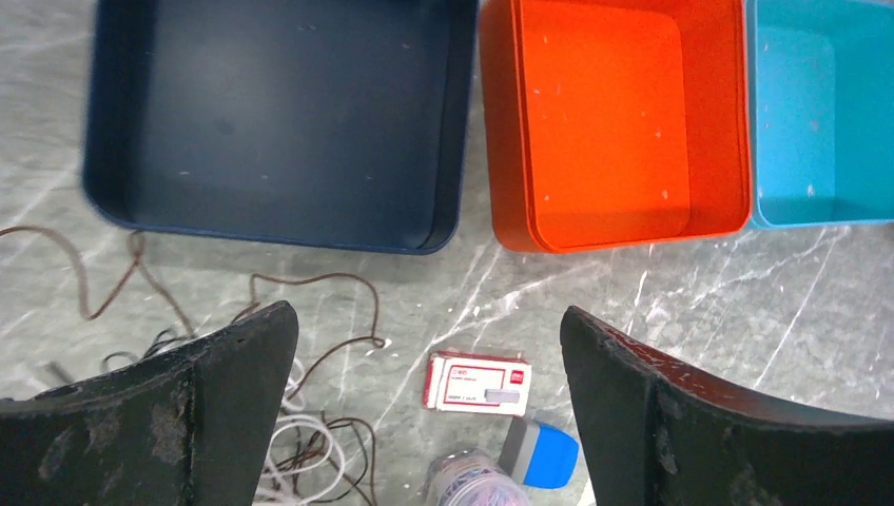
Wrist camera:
From where the picture was taken, the navy tray at x=277, y=110 is about 0.279 m away.
Measured in 3D, the distance from the navy tray at x=277, y=110 to the small red-and-white box at x=475, y=384 is 0.219 m.
A gripper closing on the small red-and-white box at x=475, y=384 needs an opening of about 0.039 m.
